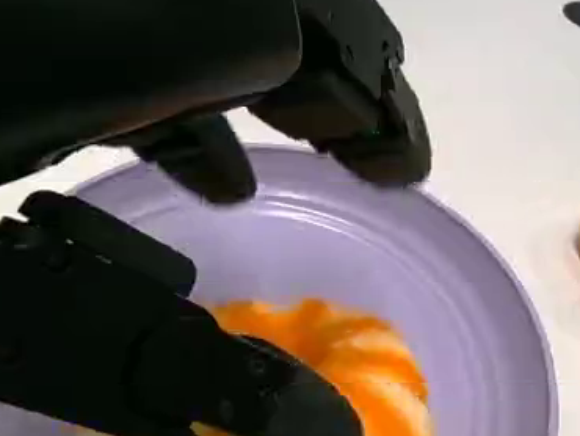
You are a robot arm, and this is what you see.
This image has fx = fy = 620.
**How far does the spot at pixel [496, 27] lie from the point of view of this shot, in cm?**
Approx. 39.1 cm

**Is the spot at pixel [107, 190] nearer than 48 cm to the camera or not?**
Yes

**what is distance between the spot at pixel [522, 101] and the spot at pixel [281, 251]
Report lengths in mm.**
Approx. 176 mm

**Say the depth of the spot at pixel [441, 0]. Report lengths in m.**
Approx. 0.410 m

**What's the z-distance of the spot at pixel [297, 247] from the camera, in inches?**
Approx. 9.9 in

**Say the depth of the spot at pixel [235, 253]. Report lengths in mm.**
Approx. 248 mm

